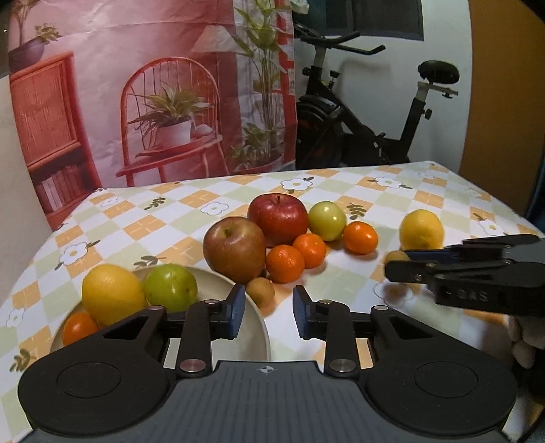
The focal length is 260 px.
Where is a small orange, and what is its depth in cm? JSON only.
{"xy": [284, 262], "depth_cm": 24.7}
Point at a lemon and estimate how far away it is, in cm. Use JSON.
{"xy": [112, 292], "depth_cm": 18.9}
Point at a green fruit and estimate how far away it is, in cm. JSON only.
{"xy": [169, 286], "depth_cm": 20.7}
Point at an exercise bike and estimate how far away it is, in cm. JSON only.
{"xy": [324, 145], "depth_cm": 142.9}
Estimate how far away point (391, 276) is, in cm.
21.5
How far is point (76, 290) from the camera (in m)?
0.255
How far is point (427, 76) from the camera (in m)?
0.824
